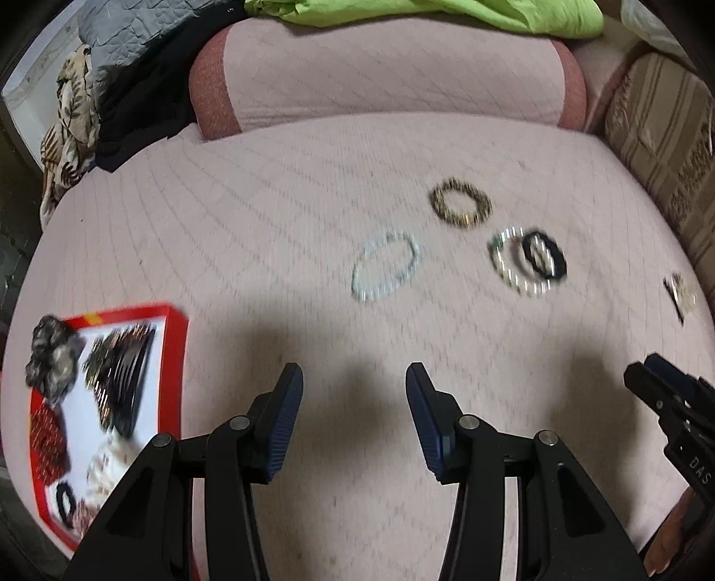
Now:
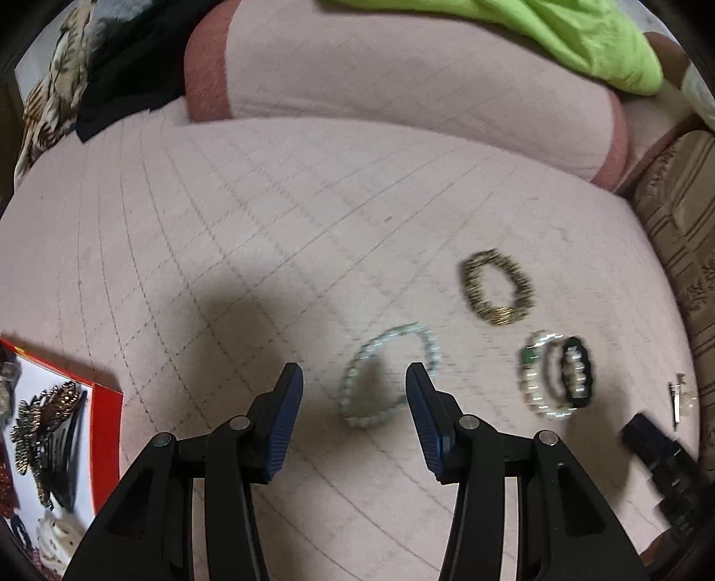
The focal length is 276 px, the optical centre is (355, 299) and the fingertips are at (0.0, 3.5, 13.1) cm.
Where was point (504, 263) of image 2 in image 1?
[464, 187]
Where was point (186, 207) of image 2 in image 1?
[222, 192]
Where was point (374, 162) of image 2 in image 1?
[358, 141]
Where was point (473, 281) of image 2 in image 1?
[440, 200]
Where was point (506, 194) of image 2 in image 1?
[467, 144]
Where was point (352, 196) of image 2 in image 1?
[344, 165]
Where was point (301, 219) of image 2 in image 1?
[311, 185]
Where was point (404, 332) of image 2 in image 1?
[392, 238]
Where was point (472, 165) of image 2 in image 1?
[436, 129]
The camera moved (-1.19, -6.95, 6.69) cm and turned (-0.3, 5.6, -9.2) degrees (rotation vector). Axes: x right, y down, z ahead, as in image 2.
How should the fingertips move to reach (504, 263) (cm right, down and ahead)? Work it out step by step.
Match in image 1: (464, 187)
Lens distortion: too large to triangulate
Depth ~ 19.0 cm
Right of the camera ~ 11.6 cm
Down from the camera ~ -2.7 cm
Offset = (right, down, depth) - fingertips = (11.6, -2.7, 19.0) - (0.0, 3.5, 13.1) = (11.6, -6.2, 5.9) cm
Between the fingers? no
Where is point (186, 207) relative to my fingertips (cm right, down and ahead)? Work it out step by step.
Match in image 1: (222, 192)
Lens distortion: too large to triangulate
Depth ~ 19.5 cm
Right of the camera ~ -14.6 cm
Down from the camera ~ -7.9 cm
Offset = (right, down, depth) - fingertips = (-14.6, -7.9, 19.5) - (0.0, 3.5, 13.1) = (-14.6, -11.4, 6.4) cm
Between the fingers? no
